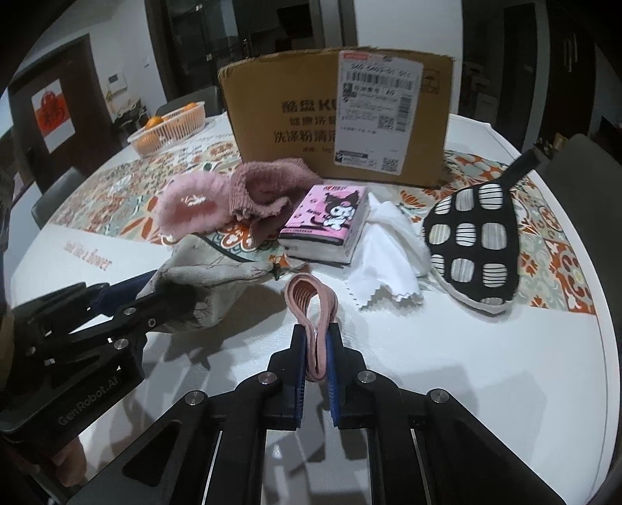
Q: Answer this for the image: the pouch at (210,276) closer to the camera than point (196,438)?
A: No
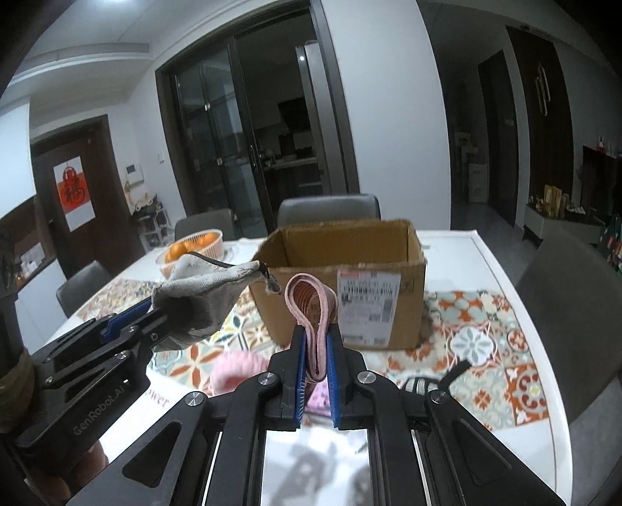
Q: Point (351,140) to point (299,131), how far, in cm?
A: Around 251.3 cm, point to point.
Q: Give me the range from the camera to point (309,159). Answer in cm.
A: Depth: 323.6 cm.
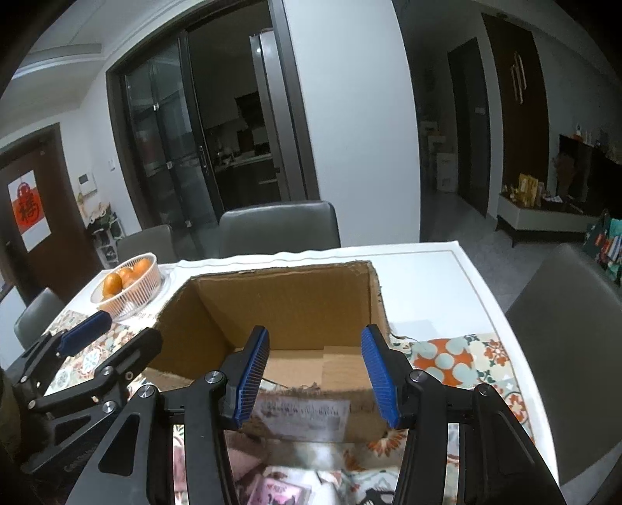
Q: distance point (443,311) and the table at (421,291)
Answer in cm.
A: 6.4 cm
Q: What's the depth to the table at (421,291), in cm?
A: 41.1 cm.
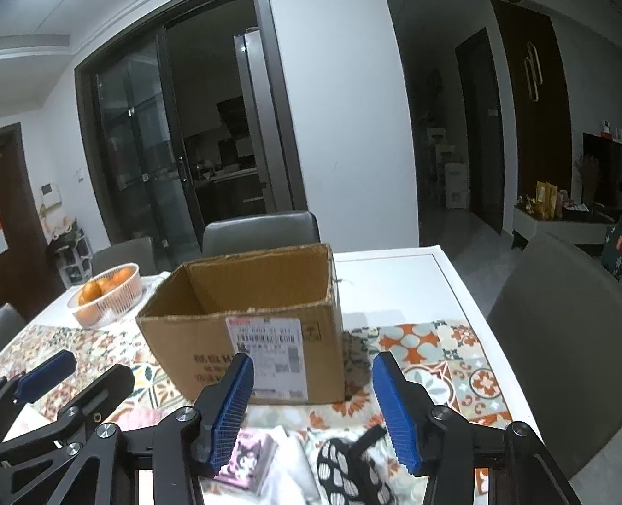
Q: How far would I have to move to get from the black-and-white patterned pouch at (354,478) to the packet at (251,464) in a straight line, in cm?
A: Approximately 11.1 cm.
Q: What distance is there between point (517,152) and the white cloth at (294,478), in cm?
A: The distance is about 259.5 cm.
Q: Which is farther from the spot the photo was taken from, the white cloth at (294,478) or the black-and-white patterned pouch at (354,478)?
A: I think the white cloth.
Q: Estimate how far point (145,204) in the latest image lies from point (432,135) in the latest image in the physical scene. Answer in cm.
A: 346.9 cm or so.
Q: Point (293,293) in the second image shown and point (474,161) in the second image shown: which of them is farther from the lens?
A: Point (474,161) in the second image shown, by depth.
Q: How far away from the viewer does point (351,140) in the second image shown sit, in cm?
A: Approximately 129.1 cm.
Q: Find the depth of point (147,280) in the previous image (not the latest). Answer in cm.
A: Point (147,280) in the previous image (not the latest) sits about 52.3 cm away.
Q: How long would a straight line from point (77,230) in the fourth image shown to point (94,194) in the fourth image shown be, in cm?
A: approx 39.1 cm
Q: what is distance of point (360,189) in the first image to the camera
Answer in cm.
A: About 18.9 cm.
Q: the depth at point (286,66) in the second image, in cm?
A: Close to 266.5 cm.
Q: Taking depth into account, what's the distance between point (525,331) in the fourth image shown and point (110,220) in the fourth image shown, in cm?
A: I get 239.8 cm.
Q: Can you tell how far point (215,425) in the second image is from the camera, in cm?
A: 6.0 cm or so.
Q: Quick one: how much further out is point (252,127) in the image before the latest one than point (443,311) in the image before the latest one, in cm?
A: Depth difference is 283.9 cm.
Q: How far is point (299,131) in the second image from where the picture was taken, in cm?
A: Depth: 334.3 cm.
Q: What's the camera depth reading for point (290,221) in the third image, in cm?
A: That's 62.6 cm.
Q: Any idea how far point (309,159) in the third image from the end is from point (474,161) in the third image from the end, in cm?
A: I get 249.0 cm.
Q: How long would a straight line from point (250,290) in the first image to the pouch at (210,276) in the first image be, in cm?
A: Looks like 5.9 cm.
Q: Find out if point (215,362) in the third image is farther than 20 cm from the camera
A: Yes
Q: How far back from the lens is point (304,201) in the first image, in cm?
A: 19.7 cm or so.
